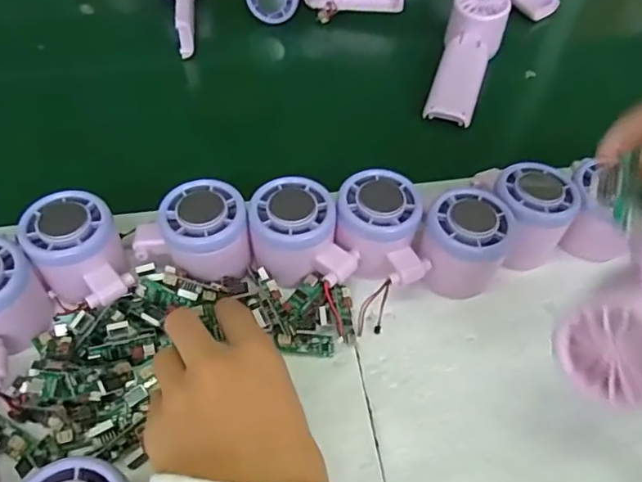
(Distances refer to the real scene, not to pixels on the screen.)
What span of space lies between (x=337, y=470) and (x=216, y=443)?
0.327 feet

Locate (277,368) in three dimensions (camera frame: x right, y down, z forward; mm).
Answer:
(-21, 61, 255)

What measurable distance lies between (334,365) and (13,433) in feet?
0.627

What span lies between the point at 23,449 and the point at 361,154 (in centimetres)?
48.1

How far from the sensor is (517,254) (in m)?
0.389

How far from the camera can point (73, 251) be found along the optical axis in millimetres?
327

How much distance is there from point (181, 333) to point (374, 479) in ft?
0.449

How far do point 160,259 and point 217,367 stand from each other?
0.431 feet

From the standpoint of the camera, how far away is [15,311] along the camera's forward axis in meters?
0.316

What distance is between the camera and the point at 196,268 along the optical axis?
349 mm

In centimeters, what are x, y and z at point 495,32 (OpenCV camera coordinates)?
(16.7, -20.0, 53.9)

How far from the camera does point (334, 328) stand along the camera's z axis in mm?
348

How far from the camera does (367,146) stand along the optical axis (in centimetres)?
65.8

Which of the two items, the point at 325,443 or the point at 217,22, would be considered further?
the point at 217,22

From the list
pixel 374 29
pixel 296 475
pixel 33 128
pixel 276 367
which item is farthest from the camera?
pixel 33 128

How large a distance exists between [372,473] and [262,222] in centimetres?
16.3

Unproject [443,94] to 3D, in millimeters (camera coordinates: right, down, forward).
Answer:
(111, -132, 505)

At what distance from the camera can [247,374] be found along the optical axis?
0.244 m

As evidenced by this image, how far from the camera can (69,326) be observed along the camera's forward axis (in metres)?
0.329

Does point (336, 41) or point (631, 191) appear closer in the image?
point (631, 191)

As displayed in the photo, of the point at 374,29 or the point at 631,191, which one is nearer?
the point at 631,191

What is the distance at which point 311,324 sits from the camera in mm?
340

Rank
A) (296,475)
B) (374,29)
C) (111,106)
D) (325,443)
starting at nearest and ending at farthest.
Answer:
(296,475), (325,443), (374,29), (111,106)
